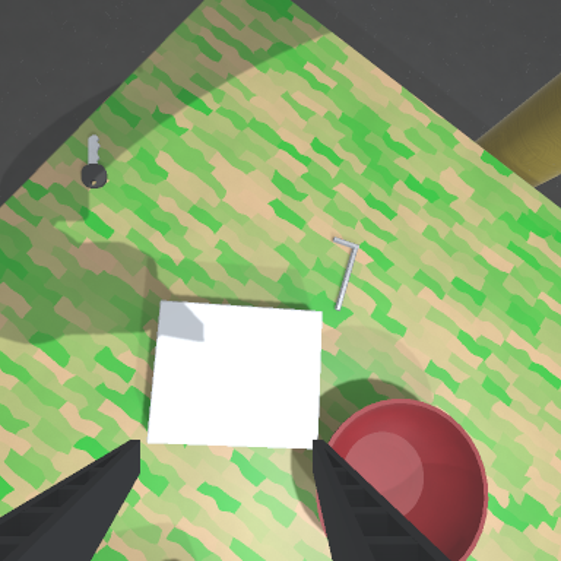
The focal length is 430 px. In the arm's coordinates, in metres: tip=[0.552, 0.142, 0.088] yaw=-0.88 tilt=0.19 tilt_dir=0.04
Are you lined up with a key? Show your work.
Key: pixel (94, 167)
Where the gripper would land: (220, 403)
Gap right in the image ≈ -0.096 m
Gap up in the image ≈ 0.171 m
Image right, in the arm's axes = (cos(yaw), sin(yaw)) = (cos(-0.88), sin(-0.88)) = (0.637, -0.771)
Image up, in the arm's axes = (-sin(yaw), cos(yaw)) = (0.771, 0.637)
Move = gap right × image right + gap up × image up = -0.096 × (0.637, -0.771) + 0.171 × (0.771, 0.637) = (0.071, 0.183) m
Target = tip + move = (0.552, 0.142) + (0.071, 0.183) = (0.623, 0.325) m
Length of the move = √(0.071² + 0.183²) = 0.196 m
Lined up (within 0.02 m)? 0.196 ≥ 0.02, so no
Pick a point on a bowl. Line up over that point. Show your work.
Bowl: pixel (420, 469)
Where the gripper would land: (220, 403)
Gap right in the image ≈ 0.145 m
Gap up in the image ≈ -0.052 m
Image right, in the arm's axes = (cos(yaw), sin(yaw)) = (cos(-0.88), sin(-0.88)) = (0.637, -0.771)
Image up, in the arm's axes = (-sin(yaw), cos(yaw)) = (0.771, 0.637)
Move = gap right × image right + gap up × image up = 0.145 × (0.637, -0.771) + (-0.052) × (0.771, 0.637) = (0.052, -0.145) m
Target = tip + move = (0.552, 0.142) + (0.052, -0.145) = (0.604, -0.003) m
Length of the move = √(0.052² + (-0.145)²) = 0.154 m
Already lined up (within 0.02 m)? 0.154 ≥ 0.02, so no
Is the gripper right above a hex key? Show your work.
Hex key: pixel (348, 269)
Where the gripper would land: (220, 403)
Gap right in the image ≈ 0.097 m
Gap up in the image ≈ 0.096 m
Image right, in the arm's axes = (cos(yaw), sin(yaw)) = (cos(-0.88), sin(-0.88)) = (0.637, -0.771)
Image up, in the arm's axes = (-sin(yaw), cos(yaw)) = (0.771, 0.637)
Move = gap right × image right + gap up × image up = 0.097 × (0.637, -0.771) + 0.096 × (0.771, 0.637) = (0.136, -0.014) m
Target = tip + move = (0.552, 0.142) + (0.136, -0.014) = (0.688, 0.128) m
Length of the move = √(0.136² + (-0.014)²) = 0.137 m
Lined up (within 0.02 m)? 0.137 ≥ 0.02, so no
